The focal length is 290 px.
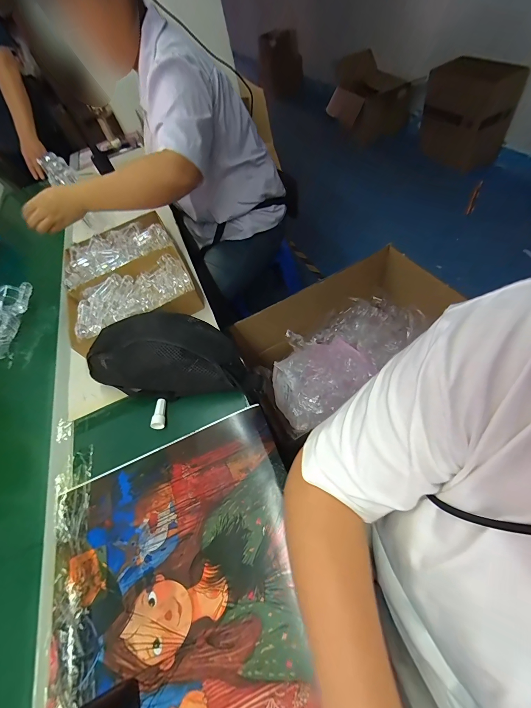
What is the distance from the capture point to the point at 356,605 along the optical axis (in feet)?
0.75

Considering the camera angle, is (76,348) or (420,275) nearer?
(76,348)

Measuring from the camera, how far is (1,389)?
0.66 metres

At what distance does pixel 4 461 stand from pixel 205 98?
0.93 metres

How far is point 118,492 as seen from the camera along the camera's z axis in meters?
0.43

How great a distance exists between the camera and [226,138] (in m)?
0.78

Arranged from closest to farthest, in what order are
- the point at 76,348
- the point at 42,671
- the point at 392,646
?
1. the point at 42,671
2. the point at 392,646
3. the point at 76,348

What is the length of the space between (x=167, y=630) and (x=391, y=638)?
299 mm

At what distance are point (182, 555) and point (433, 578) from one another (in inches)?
11.07

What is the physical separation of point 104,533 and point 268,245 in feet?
3.05

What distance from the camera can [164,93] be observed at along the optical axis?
64.1cm

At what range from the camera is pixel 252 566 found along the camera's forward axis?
0.34 metres

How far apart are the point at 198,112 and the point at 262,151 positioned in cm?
27.9

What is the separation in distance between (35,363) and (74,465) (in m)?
0.38

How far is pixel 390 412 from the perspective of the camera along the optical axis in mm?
231

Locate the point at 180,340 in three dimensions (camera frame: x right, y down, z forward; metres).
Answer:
(-0.130, -0.021, 0.448)

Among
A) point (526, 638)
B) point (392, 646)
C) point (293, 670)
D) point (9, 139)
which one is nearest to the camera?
point (526, 638)

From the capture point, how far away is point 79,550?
394 millimetres

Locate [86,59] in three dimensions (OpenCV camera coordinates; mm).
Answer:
(-478, -788, 779)

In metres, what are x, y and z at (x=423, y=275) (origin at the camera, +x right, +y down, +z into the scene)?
(0.477, -0.237, 0.881)

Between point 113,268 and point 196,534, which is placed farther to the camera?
point 113,268

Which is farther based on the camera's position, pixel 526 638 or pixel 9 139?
pixel 9 139

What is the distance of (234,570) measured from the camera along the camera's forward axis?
1.137 feet
